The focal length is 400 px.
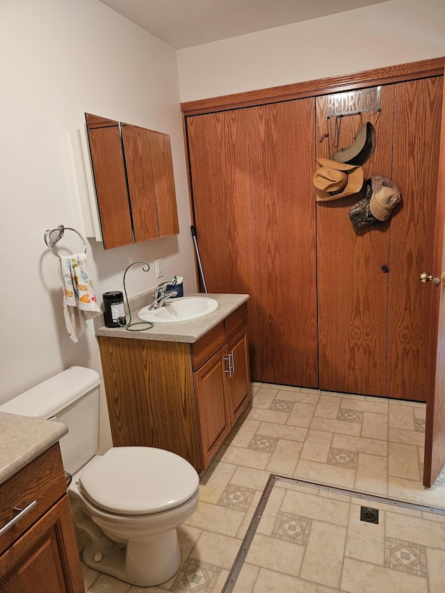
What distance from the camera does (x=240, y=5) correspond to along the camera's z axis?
2.17 meters

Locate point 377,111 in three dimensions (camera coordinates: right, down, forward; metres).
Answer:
(0.91, -1.08, 2.37)

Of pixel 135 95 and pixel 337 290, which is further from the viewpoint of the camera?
pixel 337 290

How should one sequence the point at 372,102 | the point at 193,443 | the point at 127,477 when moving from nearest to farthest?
1. the point at 127,477
2. the point at 193,443
3. the point at 372,102

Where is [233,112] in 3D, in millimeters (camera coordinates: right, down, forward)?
(72, -1222, 2689)

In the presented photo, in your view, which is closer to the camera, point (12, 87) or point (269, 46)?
point (12, 87)

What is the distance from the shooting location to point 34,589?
1.04m

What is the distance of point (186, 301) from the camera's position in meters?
2.41

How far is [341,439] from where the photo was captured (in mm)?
2328

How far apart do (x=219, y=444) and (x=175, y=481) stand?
0.76 metres

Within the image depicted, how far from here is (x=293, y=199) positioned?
2664mm

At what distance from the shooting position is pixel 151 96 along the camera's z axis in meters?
2.45

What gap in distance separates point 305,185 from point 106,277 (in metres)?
1.40

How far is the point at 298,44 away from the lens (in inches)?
96.7

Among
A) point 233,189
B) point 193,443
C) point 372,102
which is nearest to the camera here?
point 193,443

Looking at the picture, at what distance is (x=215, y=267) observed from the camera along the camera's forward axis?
9.82 feet

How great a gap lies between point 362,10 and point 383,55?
0.89 ft

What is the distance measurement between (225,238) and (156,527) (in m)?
1.96

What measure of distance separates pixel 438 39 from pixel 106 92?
180 cm

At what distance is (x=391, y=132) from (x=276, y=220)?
85cm

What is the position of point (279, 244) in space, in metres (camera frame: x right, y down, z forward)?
(0.39, -0.36, 2.77)

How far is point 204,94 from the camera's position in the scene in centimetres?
273
